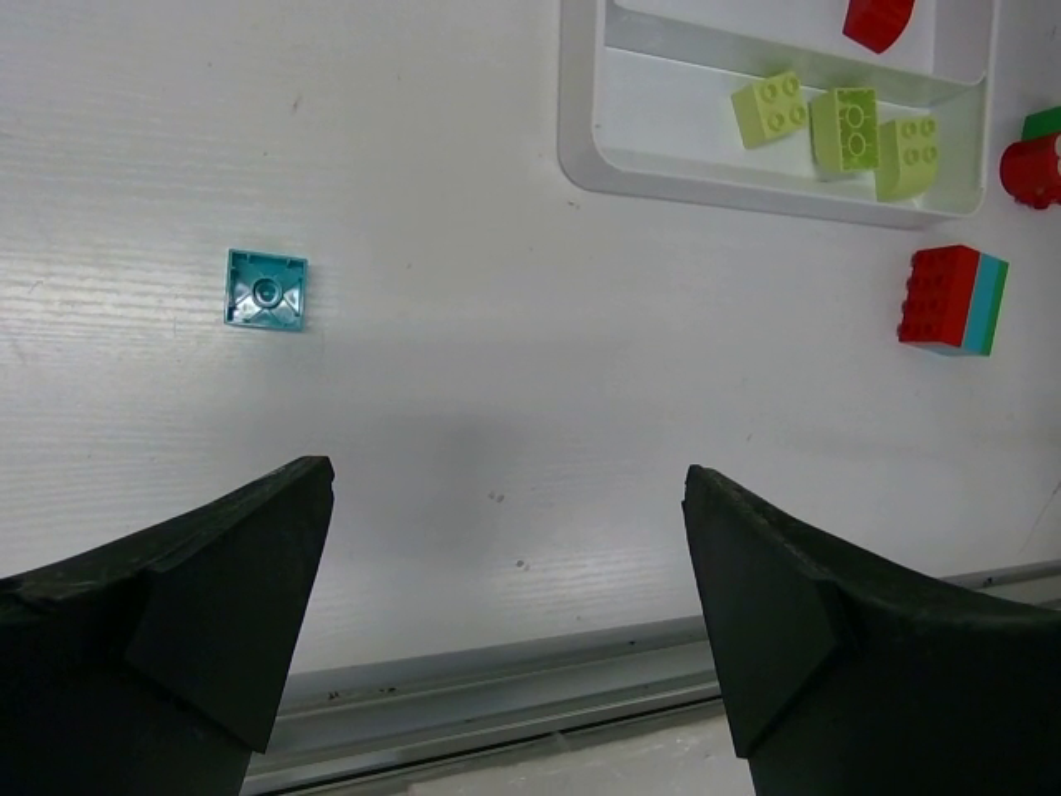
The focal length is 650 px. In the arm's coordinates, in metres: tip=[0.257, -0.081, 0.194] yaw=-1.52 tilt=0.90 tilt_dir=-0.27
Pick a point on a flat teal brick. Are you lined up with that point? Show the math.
Flat teal brick: pixel (267, 287)
Spot straight below the gripper: (382, 420)
Gap right in the picture ~ -0.052 m
Gap up in the picture ~ 0.060 m
Picture right, in the arm's axes = (cos(yaw), sin(yaw)) = (cos(-1.52), sin(-1.52)) = (0.051, -0.999)
Picture up, in the arm's axes = (-sin(yaw), cos(yaw)) = (0.999, 0.051)
Move = gap right * picture right + gap up * picture up = -0.052 * (0.051, -0.999) + 0.060 * (0.999, 0.051) = (0.057, 0.055) m
Goal = tip + move = (0.257, -0.081) + (0.057, 0.055) = (0.314, -0.026) m
Distance to move = sqrt(0.057**2 + 0.055**2) = 0.079 m
Lined up (within 0.02 m)? 0.079 >= 0.02, so no
